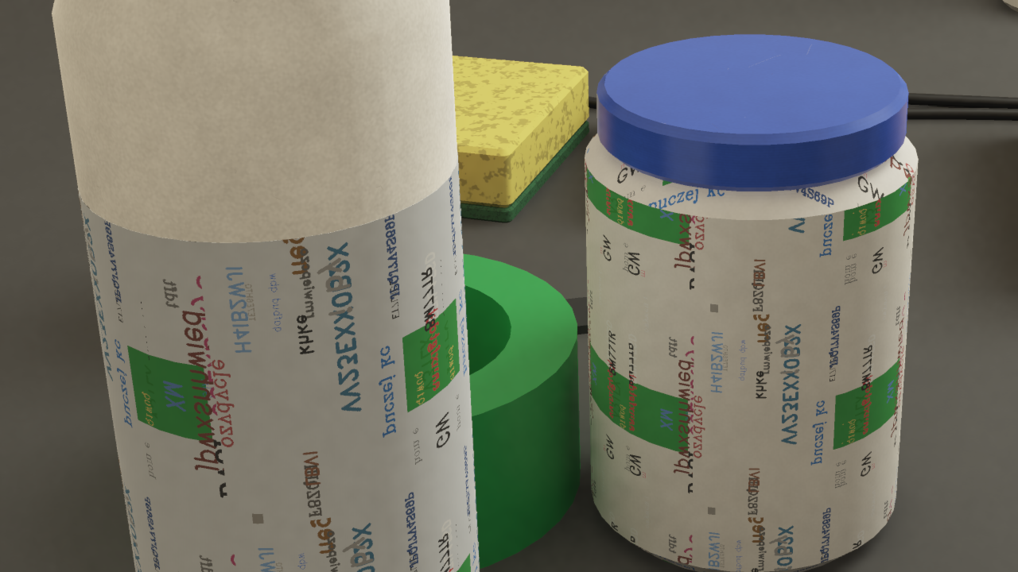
Input: Depth of the jar at column 748, row 299 from the viewer (centimeters)?
Output: 45.0 centimetres
Input: dist the jar at column 748, row 299 to the surface at column 603, row 195 (centimeters)?
Output: 4.6 centimetres
Input: does the camera sit more than 90 centimetres from the surface at column 899, row 186
(Y/N)
Output: N
Input: How far back from the lens is the surface at column 867, row 449 (centimeters)?
Output: 48.1 centimetres
